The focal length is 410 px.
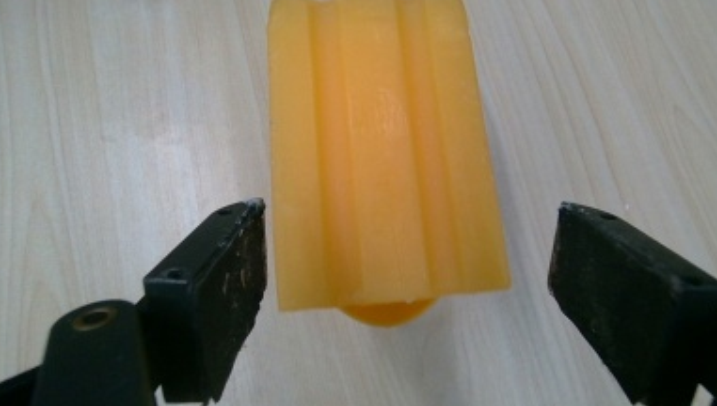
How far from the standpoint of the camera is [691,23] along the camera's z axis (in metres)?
0.24

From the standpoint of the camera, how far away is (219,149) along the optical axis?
219mm

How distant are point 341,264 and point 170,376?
62 millimetres

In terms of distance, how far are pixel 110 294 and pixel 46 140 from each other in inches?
3.55

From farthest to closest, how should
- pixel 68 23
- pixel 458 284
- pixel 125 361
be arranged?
pixel 68 23 → pixel 458 284 → pixel 125 361

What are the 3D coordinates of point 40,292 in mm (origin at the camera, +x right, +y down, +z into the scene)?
(-154, 43, 202)

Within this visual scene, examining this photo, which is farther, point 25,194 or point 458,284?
point 25,194

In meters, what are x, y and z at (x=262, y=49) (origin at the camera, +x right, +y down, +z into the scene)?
(-0.054, -0.087, 0.231)

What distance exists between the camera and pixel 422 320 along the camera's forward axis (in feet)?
0.67

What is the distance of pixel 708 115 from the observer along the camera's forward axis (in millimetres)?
232

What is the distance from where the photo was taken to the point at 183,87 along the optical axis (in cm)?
22.6

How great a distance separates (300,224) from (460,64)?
7.5 centimetres

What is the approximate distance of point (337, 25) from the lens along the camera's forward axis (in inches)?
5.53

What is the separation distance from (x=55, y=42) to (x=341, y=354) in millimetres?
231

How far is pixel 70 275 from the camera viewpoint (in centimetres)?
20.3

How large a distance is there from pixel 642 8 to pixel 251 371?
1.004 ft

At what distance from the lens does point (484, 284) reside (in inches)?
4.81

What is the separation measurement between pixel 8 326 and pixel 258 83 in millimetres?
169

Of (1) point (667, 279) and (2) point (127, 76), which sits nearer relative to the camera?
(1) point (667, 279)

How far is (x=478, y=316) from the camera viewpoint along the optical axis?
206 millimetres

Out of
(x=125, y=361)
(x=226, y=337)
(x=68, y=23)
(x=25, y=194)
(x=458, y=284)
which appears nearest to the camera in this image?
(x=125, y=361)

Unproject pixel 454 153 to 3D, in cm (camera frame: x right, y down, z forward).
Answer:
(3.1, -1.6, 13.0)
